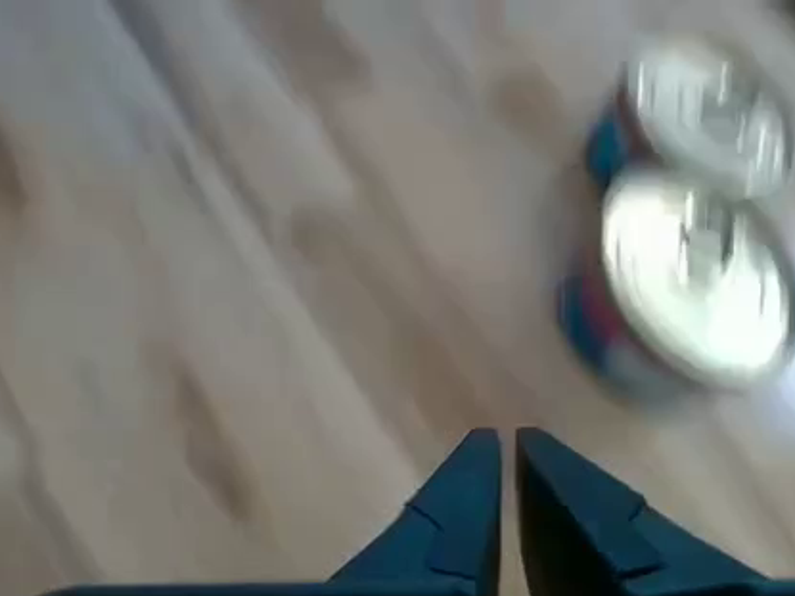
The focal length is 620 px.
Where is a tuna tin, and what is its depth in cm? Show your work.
Location: (681, 294)
Opposite edges: (584, 249), (792, 351)
Span in pixels = sqrt((792 - 584)^2 + (351 - 249)^2) = 232 px
Actual span: about 8.5 cm
Distance from the camera = focal length * actual span / span in pixels = 620 * 8.5 / 232 = 22.7 cm
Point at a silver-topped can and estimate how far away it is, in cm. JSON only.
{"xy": [694, 117], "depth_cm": 26.9}
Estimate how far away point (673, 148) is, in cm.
25.3
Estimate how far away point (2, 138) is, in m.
0.215
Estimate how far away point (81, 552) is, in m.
0.171
